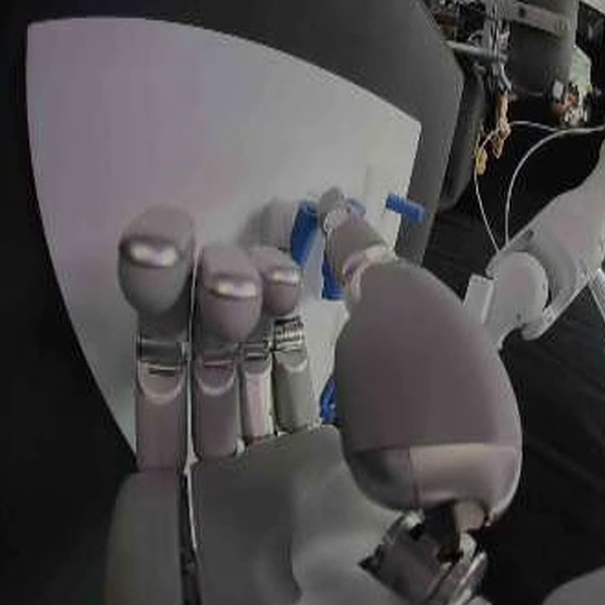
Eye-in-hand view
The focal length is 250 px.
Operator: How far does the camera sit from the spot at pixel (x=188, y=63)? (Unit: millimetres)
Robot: 76
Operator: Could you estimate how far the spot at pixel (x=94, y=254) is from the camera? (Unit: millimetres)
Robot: 80
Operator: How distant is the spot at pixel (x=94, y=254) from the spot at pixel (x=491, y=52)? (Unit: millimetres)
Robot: 1353
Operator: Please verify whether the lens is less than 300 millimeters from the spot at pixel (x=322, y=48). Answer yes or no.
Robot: yes
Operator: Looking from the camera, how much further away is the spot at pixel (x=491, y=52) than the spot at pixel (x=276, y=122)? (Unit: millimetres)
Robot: 522
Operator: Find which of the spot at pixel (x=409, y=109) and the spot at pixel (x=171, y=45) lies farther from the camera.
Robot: spot at pixel (x=409, y=109)
